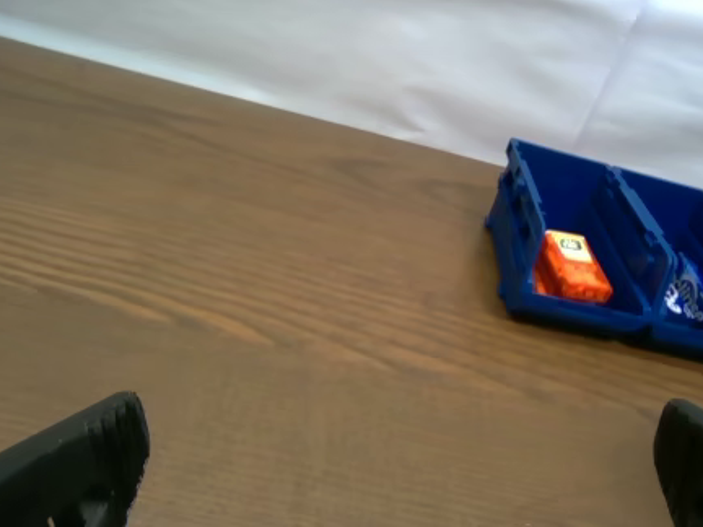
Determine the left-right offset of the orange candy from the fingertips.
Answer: right: 113 millimeters
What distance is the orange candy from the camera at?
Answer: 384 millimeters
